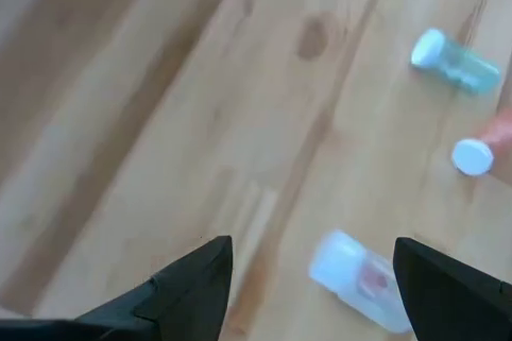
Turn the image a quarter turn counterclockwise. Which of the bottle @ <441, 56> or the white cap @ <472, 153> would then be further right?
The white cap.
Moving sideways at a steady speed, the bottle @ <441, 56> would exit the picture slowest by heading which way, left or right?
Left.
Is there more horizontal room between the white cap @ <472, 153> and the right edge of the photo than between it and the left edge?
No.
